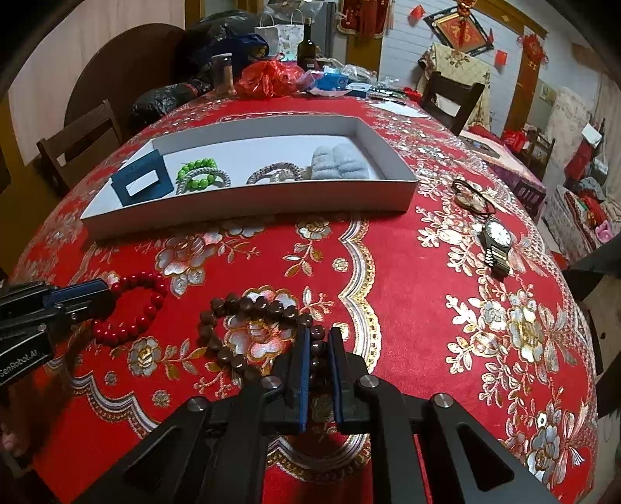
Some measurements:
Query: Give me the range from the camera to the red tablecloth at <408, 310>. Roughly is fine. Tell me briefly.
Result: 14 cm from the camera.
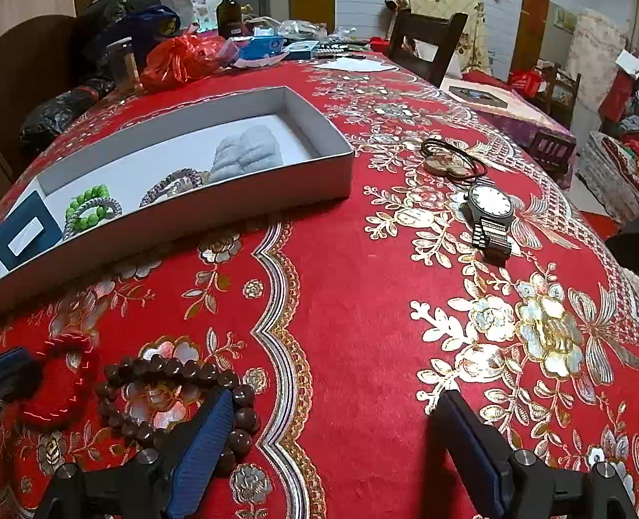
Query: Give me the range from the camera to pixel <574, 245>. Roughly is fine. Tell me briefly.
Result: 18 cm from the camera.
